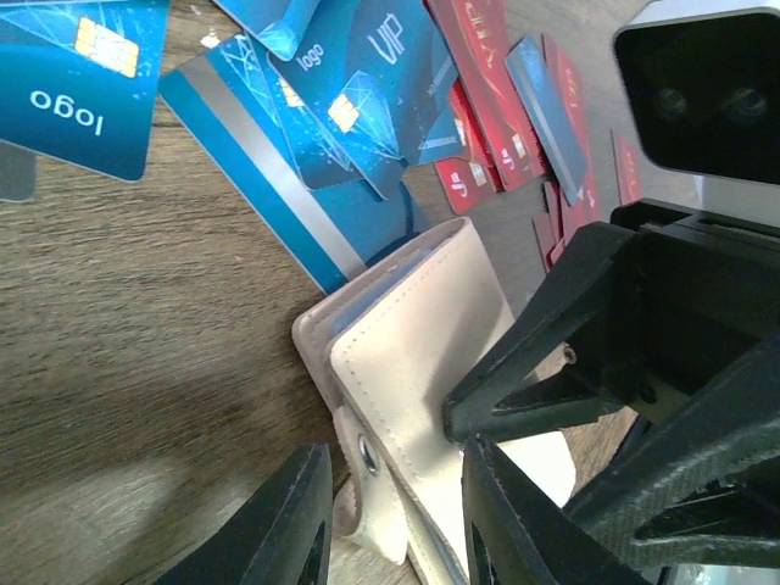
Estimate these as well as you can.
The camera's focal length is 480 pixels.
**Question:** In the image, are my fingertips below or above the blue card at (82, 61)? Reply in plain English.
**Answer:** The fingertips appear below the blue card at (82, 61) in the image.

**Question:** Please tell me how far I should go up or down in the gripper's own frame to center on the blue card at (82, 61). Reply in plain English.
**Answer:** Move 74 mm up.

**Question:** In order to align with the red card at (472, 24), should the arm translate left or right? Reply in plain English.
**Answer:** The answer is right.

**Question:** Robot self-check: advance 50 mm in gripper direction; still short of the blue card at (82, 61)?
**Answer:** no

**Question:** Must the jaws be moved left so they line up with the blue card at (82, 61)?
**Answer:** yes

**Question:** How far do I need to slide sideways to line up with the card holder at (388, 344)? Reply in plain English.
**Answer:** Maybe 2 mm left.

